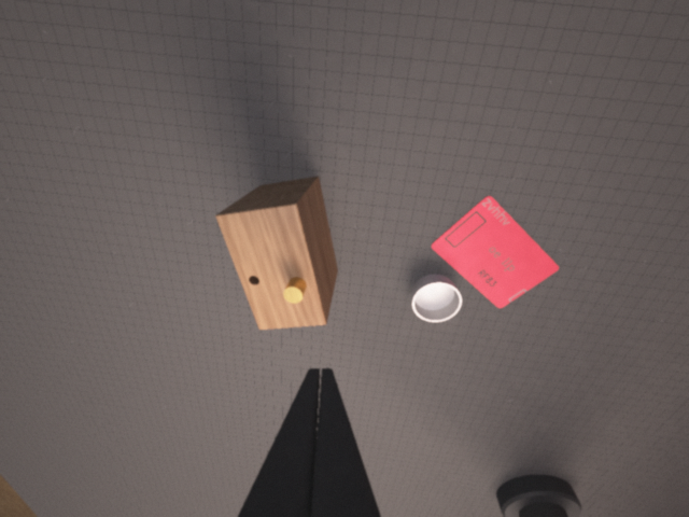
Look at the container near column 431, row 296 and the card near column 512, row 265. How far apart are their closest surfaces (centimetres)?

0.9

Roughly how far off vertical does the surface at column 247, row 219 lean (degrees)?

90

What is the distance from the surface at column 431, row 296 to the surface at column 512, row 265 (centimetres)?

6.6

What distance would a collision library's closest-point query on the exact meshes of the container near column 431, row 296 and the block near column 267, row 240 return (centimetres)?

6.3

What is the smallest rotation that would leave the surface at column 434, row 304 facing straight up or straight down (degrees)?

2

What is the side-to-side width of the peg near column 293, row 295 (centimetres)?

1.1

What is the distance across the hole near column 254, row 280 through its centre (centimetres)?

0.6

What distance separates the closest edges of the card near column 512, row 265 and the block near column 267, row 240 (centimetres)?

7.6

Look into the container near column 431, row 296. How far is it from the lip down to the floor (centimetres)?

1.3

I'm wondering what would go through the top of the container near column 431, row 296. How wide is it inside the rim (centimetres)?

3.5

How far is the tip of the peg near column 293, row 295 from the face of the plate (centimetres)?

1.1

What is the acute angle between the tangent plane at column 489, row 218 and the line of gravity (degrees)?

90

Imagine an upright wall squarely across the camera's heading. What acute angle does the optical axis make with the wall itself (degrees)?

28

